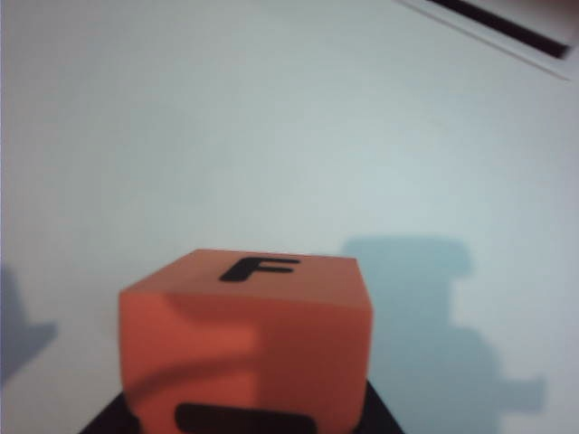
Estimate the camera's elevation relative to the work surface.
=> 11.7 inches
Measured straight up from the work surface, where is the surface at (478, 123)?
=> 0.0 inches
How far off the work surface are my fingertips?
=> 7.8 inches
